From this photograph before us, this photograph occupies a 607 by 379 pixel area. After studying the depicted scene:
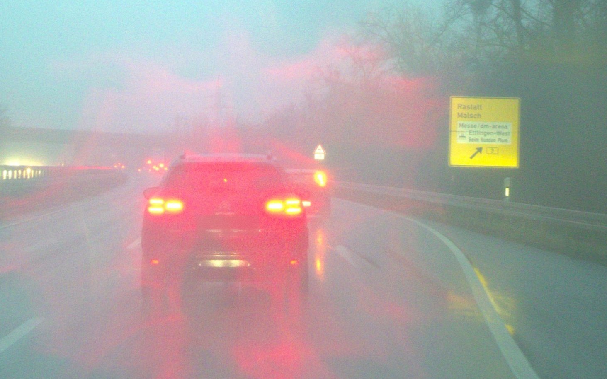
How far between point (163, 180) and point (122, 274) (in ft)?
3.32

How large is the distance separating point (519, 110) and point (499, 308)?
6.28 meters

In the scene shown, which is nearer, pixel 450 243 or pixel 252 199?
pixel 252 199

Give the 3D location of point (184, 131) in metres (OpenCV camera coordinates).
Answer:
(-1.17, -0.57, 13.93)

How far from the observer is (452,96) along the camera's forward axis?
1780 inches

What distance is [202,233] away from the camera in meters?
14.0

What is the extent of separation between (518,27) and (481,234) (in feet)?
21.7

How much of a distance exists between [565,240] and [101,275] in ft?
107

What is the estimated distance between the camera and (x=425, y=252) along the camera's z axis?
45405 millimetres

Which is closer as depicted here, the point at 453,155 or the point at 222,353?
the point at 222,353

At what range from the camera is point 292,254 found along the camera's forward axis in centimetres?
1412

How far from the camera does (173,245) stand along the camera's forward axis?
558 inches

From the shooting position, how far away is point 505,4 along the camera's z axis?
147ft

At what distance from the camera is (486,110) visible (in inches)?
1779

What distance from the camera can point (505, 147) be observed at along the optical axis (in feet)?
148

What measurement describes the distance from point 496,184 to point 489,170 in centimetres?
50

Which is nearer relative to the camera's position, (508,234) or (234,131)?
(234,131)

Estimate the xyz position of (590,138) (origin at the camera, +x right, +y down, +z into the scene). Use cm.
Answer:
(902, -160, 4484)

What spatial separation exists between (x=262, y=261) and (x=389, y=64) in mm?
31577

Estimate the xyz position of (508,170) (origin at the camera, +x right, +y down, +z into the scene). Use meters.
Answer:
(6.49, -0.60, 45.19)

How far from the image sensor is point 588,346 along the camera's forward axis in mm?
44530
